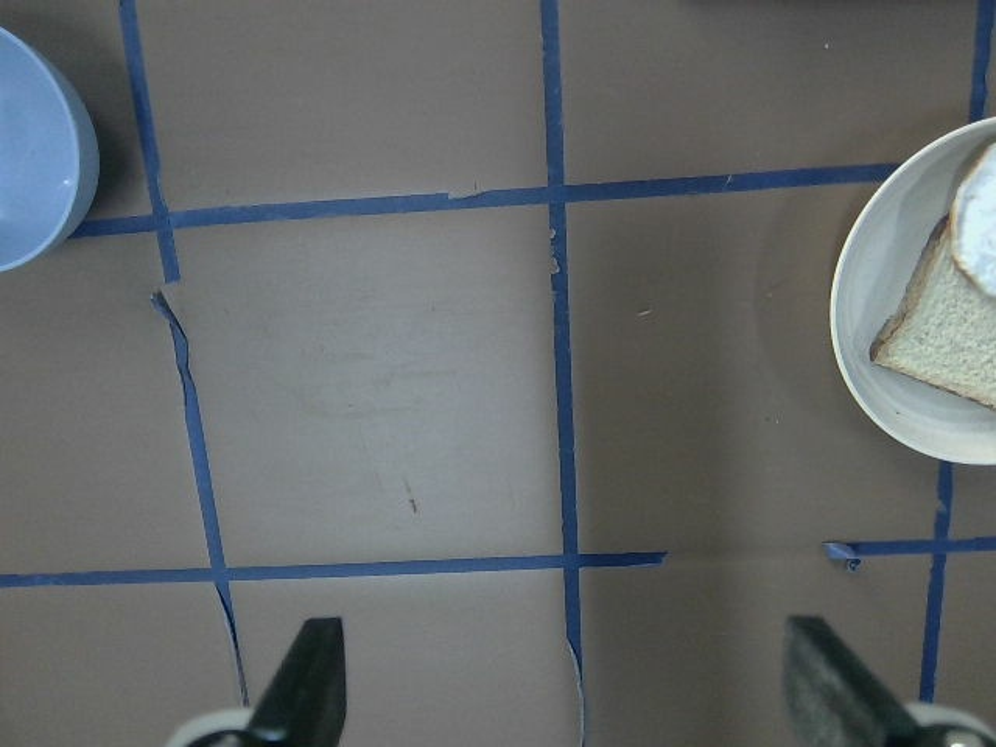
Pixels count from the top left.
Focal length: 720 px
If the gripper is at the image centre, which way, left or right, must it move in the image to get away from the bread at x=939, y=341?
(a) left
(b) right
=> (a) left
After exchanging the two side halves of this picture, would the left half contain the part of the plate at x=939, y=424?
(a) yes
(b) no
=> (a) yes
